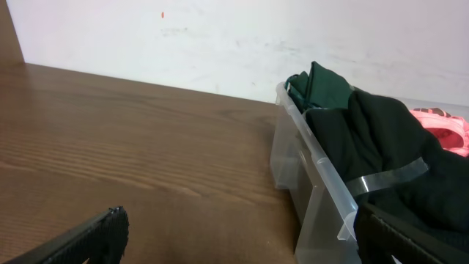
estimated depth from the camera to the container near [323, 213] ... 206 millimeters
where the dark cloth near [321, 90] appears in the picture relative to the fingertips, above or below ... above
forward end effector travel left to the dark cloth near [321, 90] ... 216 millimeters
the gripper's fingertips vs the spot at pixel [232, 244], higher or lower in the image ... higher
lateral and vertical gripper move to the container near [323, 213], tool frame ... 77 millimeters right, 81 millimeters down
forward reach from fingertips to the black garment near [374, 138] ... 103 millimeters
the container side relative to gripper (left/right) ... right
